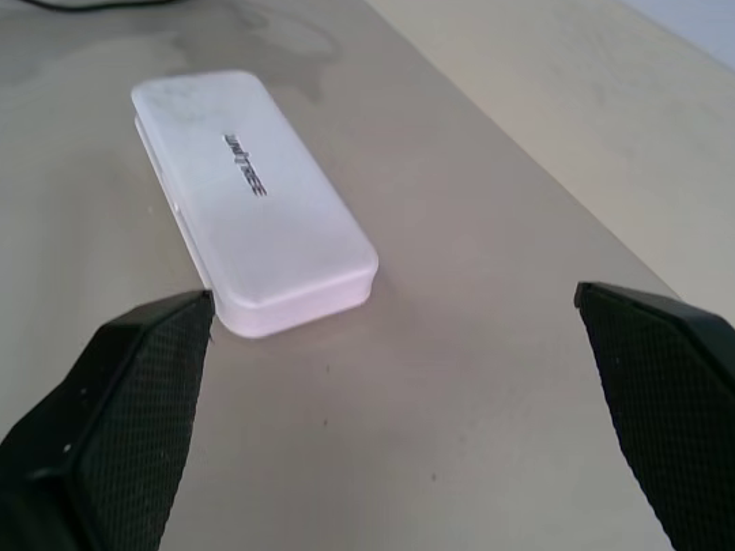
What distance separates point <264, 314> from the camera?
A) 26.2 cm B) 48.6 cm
A)
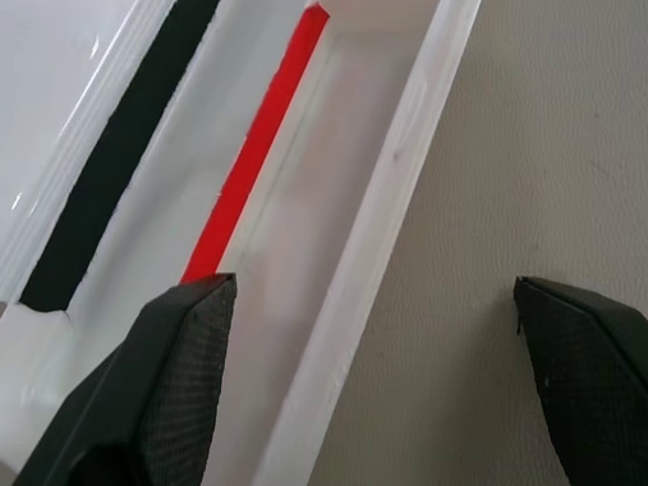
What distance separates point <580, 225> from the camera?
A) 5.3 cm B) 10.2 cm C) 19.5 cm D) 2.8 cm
B)
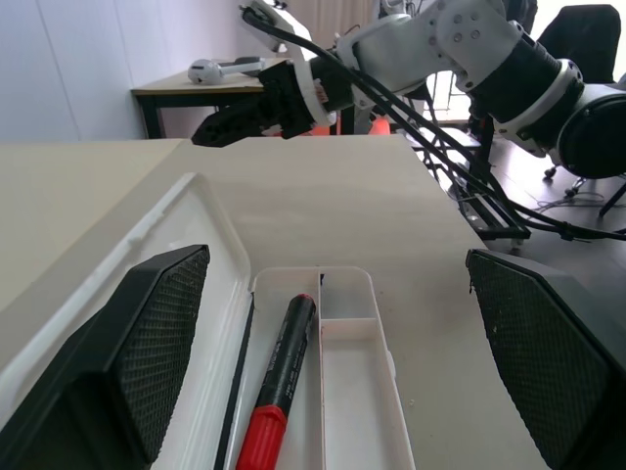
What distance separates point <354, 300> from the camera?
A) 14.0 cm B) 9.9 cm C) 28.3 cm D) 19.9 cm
C)
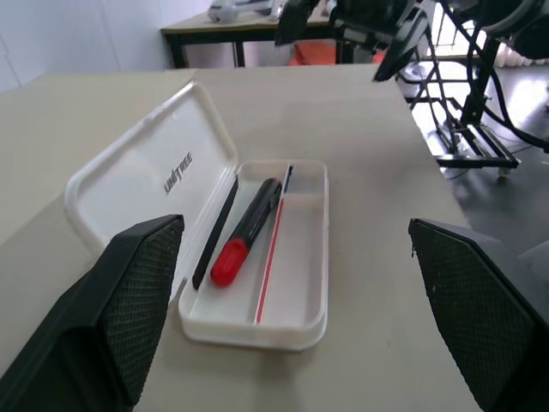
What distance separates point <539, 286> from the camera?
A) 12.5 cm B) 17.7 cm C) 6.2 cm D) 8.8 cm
C)
